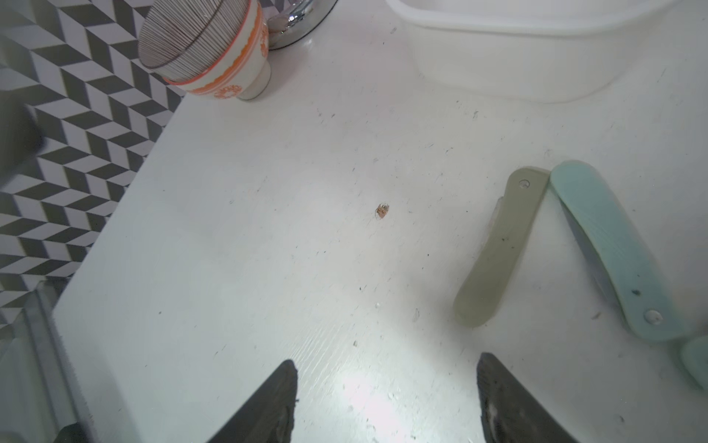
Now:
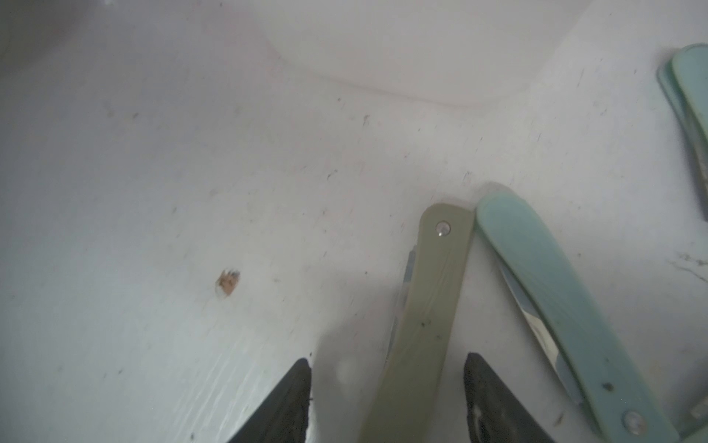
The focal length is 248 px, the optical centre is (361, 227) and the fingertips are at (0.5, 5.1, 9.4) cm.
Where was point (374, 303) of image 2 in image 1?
[471, 229]
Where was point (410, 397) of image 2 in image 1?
[489, 281]
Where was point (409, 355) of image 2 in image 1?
[491, 258]
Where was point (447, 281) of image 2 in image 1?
[522, 217]
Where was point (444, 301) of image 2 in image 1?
[519, 227]
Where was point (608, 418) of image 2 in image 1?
[629, 313]
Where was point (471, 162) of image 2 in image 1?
[552, 143]
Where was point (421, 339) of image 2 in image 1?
[500, 248]
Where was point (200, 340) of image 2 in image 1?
[365, 240]
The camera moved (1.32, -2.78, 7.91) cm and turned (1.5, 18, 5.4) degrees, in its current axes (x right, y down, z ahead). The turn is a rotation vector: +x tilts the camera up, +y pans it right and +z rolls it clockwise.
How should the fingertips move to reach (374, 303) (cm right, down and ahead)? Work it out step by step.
Same point in image 1: (471, 229)
Lens distortion: small
Without the rotation = (471, 229) rotated by (-1.5, -18, -5.4) degrees = (387, 229)
Shift in y = 229 − 303 = -74 px
Pixels from centre = 229 − 227 = 2 px
Depth = (focal length × move down − pixels from centre × move ahead) / shift = (248 × (-2.78) − 2 × 7.91) / (-74) = (-689.44 − 15.82) / (-74) = -705.26 / (-74) = 9.5 cm
Right of the camera ≈ 0.5 cm
Down from the camera ≈ 2.7 cm
Offset = (right, down, depth) − fingertips = (0.5, 2.7, 9.5) − (0.5, 5.1, 9.4) = (0.0, -2.4, 0.1) cm
Between the fingers? no
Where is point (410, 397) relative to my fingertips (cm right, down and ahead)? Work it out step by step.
Same point in image 1: (489, 281)
Lens distortion: small
Without the rotation = (489, 281) rotated by (-1.5, -18, -5.4) degrees = (406, 274)
Shift in y = 274 − 397 = -123 px
Pixels from centre = 274 − 227 = 47 px
Depth = (focal length × move down − pixels from centre × move ahead) / shift = (248 × (-2.78) − 47 × 7.91) / (-123) = (-689.44 − 371.77) / (-123) = -1061.21 / (-123) = 8.6 cm
Right of the camera ≈ 1.7 cm
Down from the camera ≈ 5.5 cm
Offset = (right, down, depth) − fingertips = (1.7, 5.5, 8.6) − (0.5, 5.1, 9.4) = (1.2, 0.4, -0.8) cm
Between the fingers? yes
